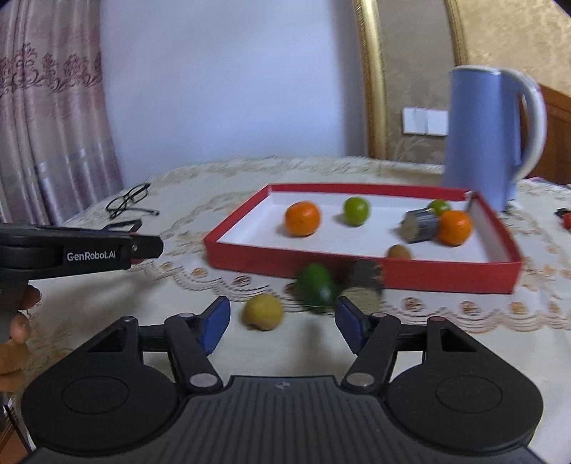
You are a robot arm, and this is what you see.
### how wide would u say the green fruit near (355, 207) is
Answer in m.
About 0.032 m across.

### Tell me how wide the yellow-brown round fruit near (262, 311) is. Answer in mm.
I'd say 30 mm.

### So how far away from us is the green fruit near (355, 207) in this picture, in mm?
It's roughly 311 mm from the lens.

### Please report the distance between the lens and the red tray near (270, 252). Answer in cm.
Depth: 23.7 cm.

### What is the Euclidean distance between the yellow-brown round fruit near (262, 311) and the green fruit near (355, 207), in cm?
Close to 18.6 cm.

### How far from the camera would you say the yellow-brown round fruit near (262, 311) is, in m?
Its depth is about 0.185 m.

